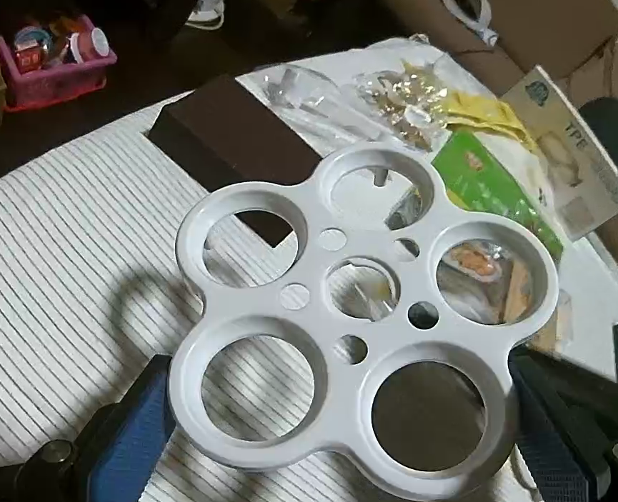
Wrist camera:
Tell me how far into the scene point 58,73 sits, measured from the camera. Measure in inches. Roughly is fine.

about 24 inches

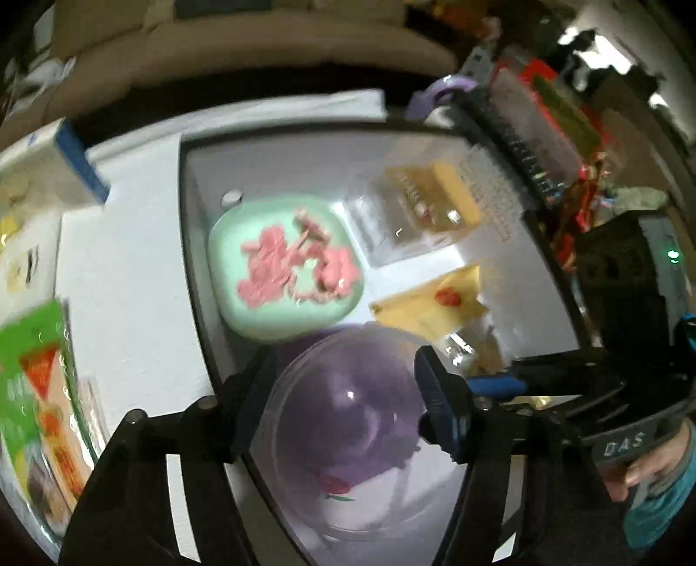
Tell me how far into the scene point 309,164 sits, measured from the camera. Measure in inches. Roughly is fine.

about 9 inches

